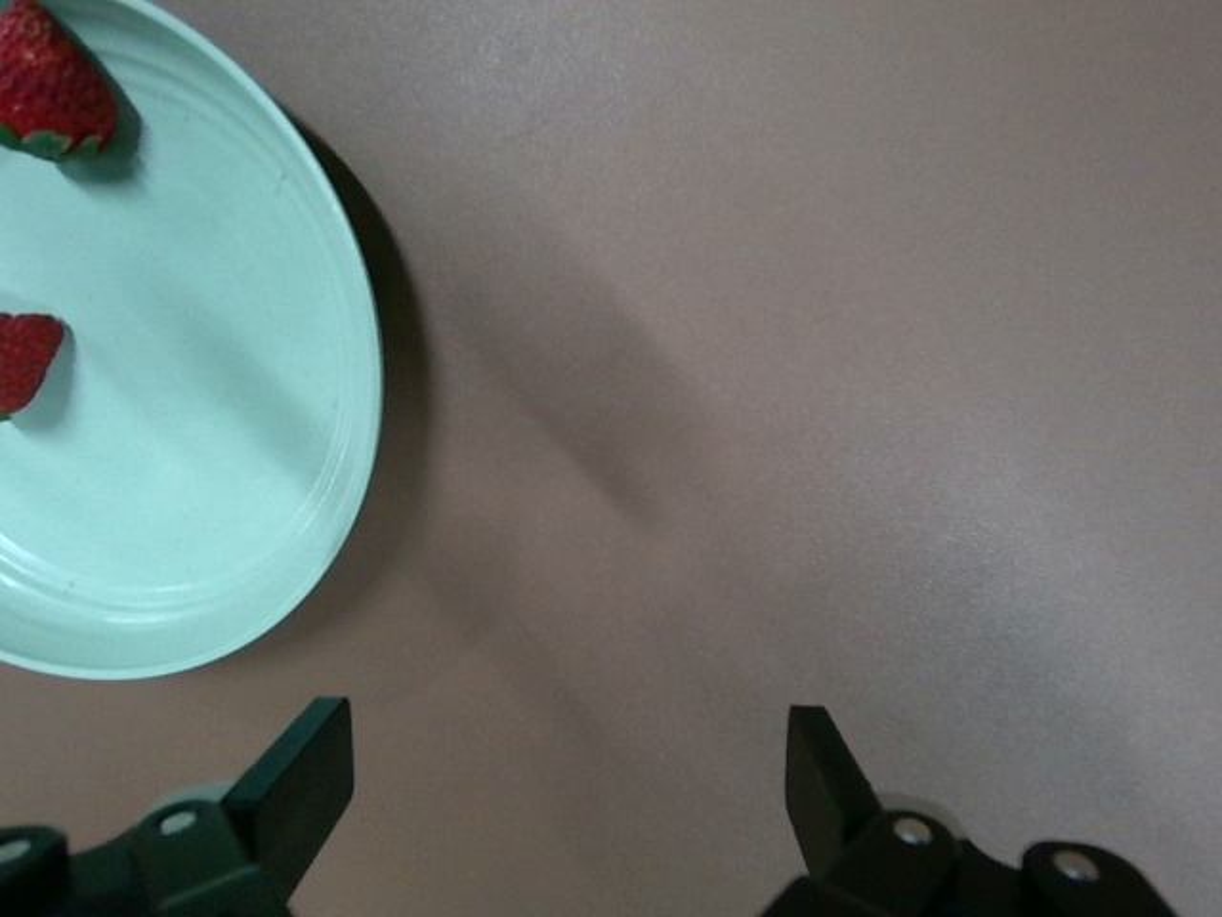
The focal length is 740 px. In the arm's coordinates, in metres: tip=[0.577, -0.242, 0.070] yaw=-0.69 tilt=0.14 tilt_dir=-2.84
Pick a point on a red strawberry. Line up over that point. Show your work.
Red strawberry: pixel (31, 339)
Where the gripper would land: (602, 612)
Error right in the image: about -0.167 m
Error up in the image: about 0.091 m
Image right, in the arm's axes = (cos(yaw), sin(yaw)) = (cos(-0.69), sin(-0.69)) = (0.771, -0.637)
Image up, in the arm's axes = (-sin(yaw), cos(yaw)) = (0.637, 0.771)
Move = error right * image right + error up * image up = -0.167 * (0.771, -0.637) + 0.091 * (0.637, 0.771) = (-0.071, 0.177) m
Goal = tip + move = (0.577, -0.242) + (-0.071, 0.177) = (0.506, -0.065) m
Length of the move = sqrt((-0.071)^2 + 0.177^2) = 0.191 m
Lined up before the move (within 0.02 m)? 0.191 >= 0.02, so no
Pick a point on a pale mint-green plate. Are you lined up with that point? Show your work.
Pale mint-green plate: pixel (188, 459)
Where the gripper would land: (602, 612)
Error right in the image: about -0.131 m
Error up in the image: about 0.052 m
Image right, in the arm's axes = (cos(yaw), sin(yaw)) = (cos(-0.69), sin(-0.69)) = (0.771, -0.637)
Image up, in the arm's axes = (-sin(yaw), cos(yaw)) = (0.637, 0.771)
Move = error right * image right + error up * image up = -0.131 * (0.771, -0.637) + 0.052 * (0.637, 0.771) = (-0.068, 0.124) m
Goal = tip + move = (0.577, -0.242) + (-0.068, 0.124) = (0.509, -0.118) m
Length of the move = sqrt((-0.068)^2 + 0.124^2) = 0.141 m
Lined up (within 0.02 m)? 0.141 >= 0.02, so no
